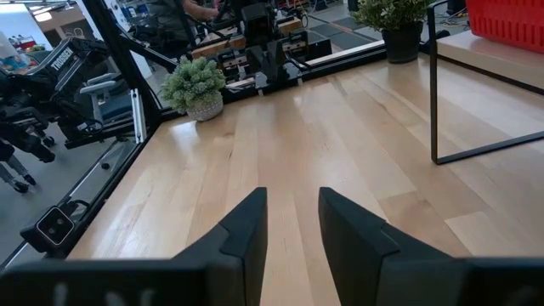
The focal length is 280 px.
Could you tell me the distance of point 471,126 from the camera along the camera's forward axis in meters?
0.379

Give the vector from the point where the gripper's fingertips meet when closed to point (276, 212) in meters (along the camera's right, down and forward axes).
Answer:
(-0.005, 0.055, 0.233)

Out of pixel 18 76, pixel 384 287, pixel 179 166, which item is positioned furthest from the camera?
pixel 18 76

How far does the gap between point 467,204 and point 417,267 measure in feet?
0.936

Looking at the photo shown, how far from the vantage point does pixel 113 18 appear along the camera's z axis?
2.208 feet

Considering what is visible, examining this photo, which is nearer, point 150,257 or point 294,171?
point 150,257

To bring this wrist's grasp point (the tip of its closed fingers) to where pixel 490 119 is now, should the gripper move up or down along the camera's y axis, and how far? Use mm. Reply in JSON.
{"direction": "up", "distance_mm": 66}

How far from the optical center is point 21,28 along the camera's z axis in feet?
9.490

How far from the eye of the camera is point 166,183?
48.4 cm

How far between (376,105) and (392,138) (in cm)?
12.4

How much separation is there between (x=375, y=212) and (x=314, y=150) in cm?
16.1

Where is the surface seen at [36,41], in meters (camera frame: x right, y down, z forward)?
(-2.586, -1.234, 2.989)

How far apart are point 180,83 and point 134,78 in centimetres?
18.3

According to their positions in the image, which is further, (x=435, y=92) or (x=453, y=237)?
(x=435, y=92)

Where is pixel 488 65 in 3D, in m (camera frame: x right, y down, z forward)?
(0.386, -0.158, 0.485)

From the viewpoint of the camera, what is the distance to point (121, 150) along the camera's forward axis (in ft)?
2.185

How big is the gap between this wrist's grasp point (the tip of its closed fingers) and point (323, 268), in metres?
0.180

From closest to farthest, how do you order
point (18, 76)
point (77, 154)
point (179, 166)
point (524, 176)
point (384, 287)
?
point (384, 287)
point (524, 176)
point (179, 166)
point (18, 76)
point (77, 154)

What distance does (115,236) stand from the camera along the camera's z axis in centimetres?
39.4

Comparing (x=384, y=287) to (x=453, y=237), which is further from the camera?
(x=453, y=237)

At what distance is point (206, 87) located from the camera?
633 mm

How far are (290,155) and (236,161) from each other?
0.321 feet

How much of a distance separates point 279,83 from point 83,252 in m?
0.560

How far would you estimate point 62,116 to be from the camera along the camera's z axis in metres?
0.748

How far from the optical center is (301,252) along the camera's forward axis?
282 millimetres

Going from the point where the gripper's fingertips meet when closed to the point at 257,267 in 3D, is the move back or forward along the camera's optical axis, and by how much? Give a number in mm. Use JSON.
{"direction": "back", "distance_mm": 40}

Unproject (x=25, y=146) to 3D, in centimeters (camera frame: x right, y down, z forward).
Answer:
(-56.6, -1.6, 62.6)
